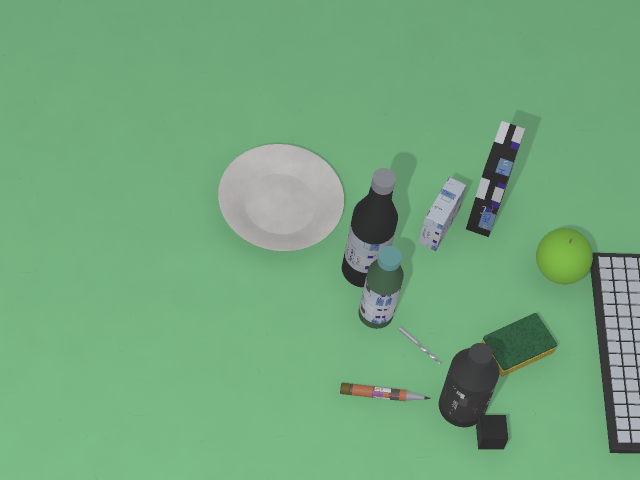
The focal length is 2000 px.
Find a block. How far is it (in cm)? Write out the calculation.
Pixel: (492, 432)
Opposite edges: (492, 415), (492, 449)
Size in the image = 449 - 415 = 34 px
Real size: about 4.5 cm
Depth = focal length * real size / size in the image = 2000 * 4.5 / 34 = 264.7 cm
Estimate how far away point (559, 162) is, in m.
2.87
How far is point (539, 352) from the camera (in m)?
2.68
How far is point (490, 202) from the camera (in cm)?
272.4
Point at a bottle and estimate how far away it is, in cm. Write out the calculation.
Pixel: (469, 385)
Opposite edges: (447, 376), (492, 393)
Size in the image = sqrt((492 - 447)^2 + (393 - 376)^2) = 48 px
Real size: about 6.1 cm
Depth = focal length * real size / size in the image = 2000 * 6.1 / 48 = 254.2 cm
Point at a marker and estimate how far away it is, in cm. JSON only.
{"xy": [379, 392], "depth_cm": 263.8}
